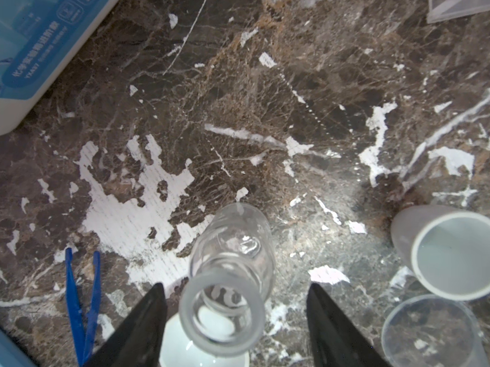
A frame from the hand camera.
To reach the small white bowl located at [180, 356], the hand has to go left.
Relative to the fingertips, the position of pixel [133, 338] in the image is lower.
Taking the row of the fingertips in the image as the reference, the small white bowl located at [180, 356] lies below it.
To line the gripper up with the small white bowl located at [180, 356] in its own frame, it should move 38 mm left and 102 mm down.
